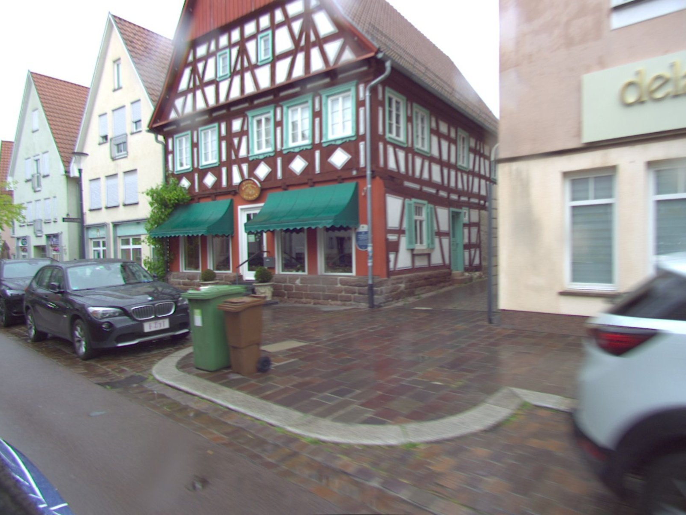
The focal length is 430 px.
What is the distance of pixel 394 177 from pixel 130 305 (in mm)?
6931

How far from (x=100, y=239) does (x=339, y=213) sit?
15706 mm

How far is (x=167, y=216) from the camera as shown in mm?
15533

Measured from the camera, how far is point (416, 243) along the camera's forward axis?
474 inches

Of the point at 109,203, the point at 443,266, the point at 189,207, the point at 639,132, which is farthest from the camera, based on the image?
the point at 109,203

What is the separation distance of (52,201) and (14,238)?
44.0 ft

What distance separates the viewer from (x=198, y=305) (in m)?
5.56

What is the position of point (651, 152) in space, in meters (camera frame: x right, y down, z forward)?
(4.31, -1.43, 5.77)

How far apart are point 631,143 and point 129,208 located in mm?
18803

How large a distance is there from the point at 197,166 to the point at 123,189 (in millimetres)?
6739

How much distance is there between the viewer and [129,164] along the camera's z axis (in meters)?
19.0

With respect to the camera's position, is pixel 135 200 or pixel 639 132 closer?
pixel 639 132

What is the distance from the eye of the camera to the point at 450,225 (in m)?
14.0

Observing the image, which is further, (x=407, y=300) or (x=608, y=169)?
(x=407, y=300)

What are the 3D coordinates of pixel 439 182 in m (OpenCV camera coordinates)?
(3.08, -2.31, 13.41)

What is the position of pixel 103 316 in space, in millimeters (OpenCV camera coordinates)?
(-3603, 859, 6658)

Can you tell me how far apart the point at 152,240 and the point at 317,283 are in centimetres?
711

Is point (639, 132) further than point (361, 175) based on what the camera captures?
No

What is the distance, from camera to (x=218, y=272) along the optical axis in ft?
46.3

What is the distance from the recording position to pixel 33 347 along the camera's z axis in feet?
25.9

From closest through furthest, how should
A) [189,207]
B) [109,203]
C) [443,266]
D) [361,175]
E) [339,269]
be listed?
[361,175] < [339,269] < [443,266] < [189,207] < [109,203]

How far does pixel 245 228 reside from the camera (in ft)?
38.8

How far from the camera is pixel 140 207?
18.6m
